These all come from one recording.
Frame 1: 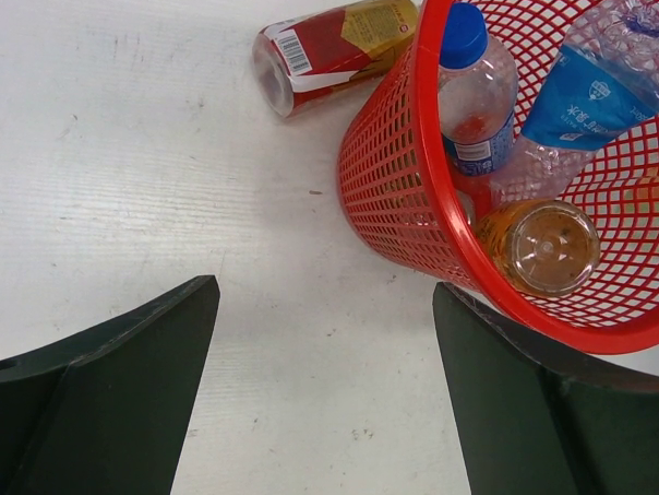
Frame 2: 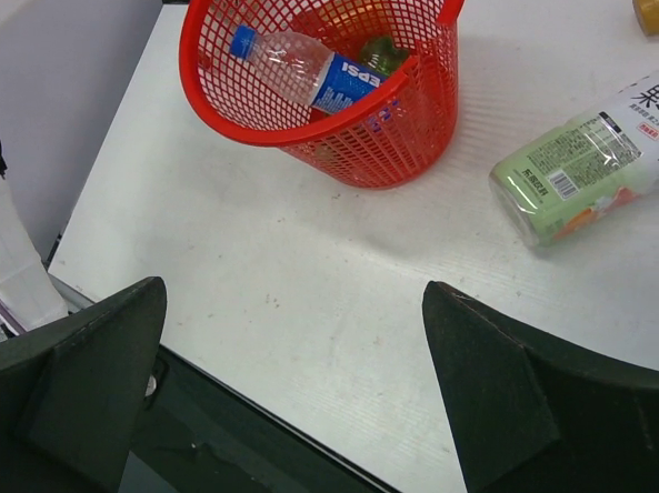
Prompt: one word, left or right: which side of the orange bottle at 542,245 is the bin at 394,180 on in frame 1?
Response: left

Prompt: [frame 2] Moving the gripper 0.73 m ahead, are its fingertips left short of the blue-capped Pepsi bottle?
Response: nope

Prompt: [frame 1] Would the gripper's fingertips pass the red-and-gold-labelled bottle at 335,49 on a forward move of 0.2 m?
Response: nope

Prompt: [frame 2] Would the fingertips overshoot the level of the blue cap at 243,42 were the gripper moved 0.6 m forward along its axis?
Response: yep

